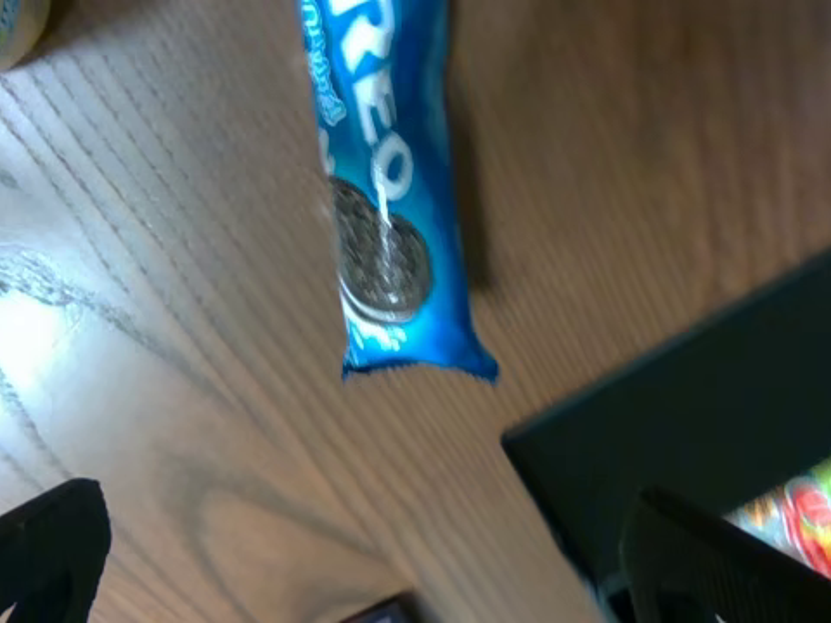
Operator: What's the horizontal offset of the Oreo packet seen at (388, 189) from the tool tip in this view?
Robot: Right: 0.008m.
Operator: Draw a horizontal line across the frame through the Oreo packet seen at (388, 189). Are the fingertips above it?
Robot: No.
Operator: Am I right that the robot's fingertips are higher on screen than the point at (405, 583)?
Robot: Yes.
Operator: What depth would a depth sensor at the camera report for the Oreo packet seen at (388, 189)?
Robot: About 0.148m.
